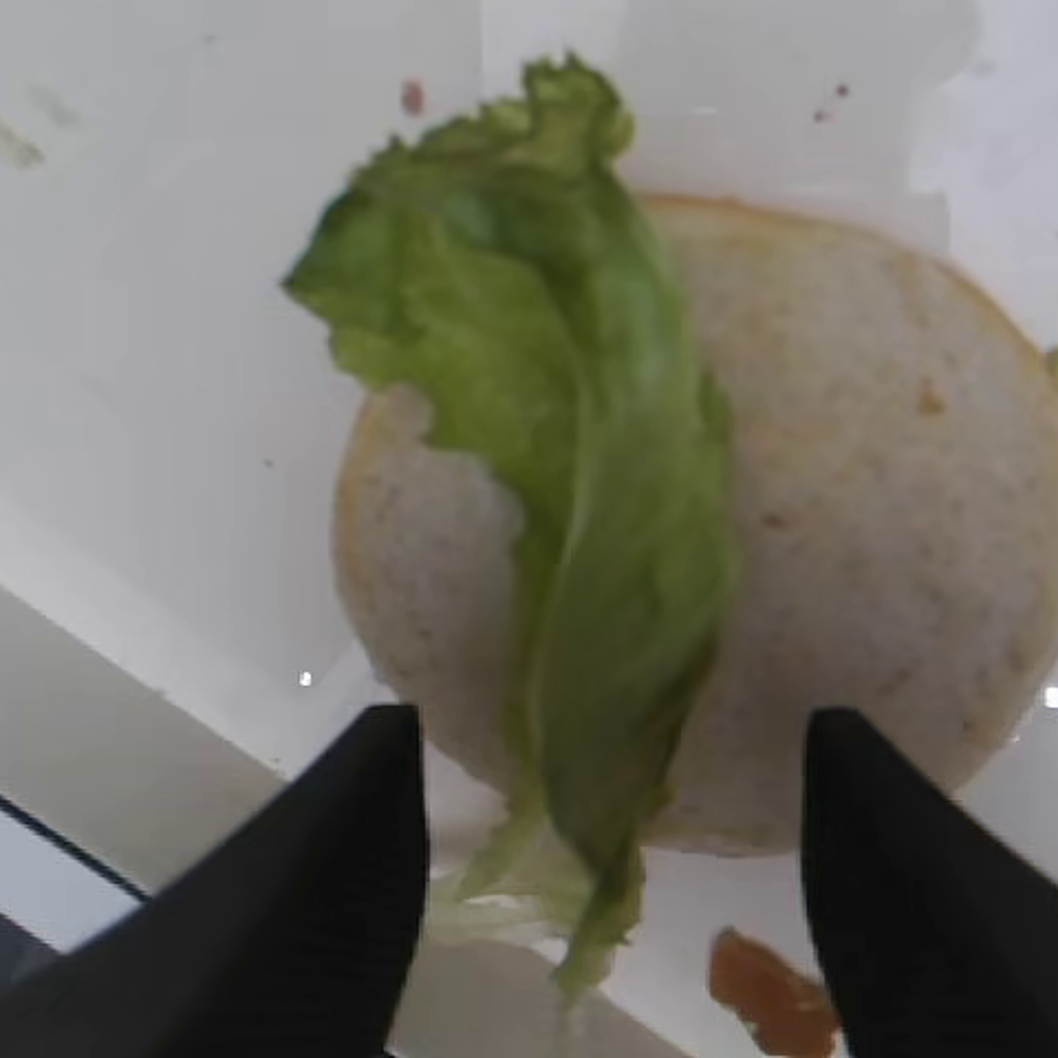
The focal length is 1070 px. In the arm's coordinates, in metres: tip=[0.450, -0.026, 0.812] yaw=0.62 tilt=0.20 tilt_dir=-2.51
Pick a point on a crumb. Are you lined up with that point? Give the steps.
Crumb: at (413, 93)
Going straight down, the gripper lands at: (618, 782)
Offset right in the picture ≈ -0.031 m
Offset up in the picture ≈ 0.071 m
Picture right, in the arm's axes = (cos(yaw), sin(yaw)) = (cos(0.62), sin(0.62)) = (0.814, 0.581)
Picture up, in the arm's axes = (-sin(yaw), cos(yaw)) = (-0.581, 0.814)
Move = offset right × picture right + offset up × picture up = -0.031 × (0.814, 0.581) + 0.071 × (-0.581, 0.814) = (-0.066, 0.040) m
New position = tip + move = (0.450, -0.026) + (-0.066, 0.040) = (0.384, 0.014) m
Distance to move = √((-0.066)² + 0.040²) = 0.077 m
Lined up (within 0.02 m)? 0.077 ≥ 0.02, so no
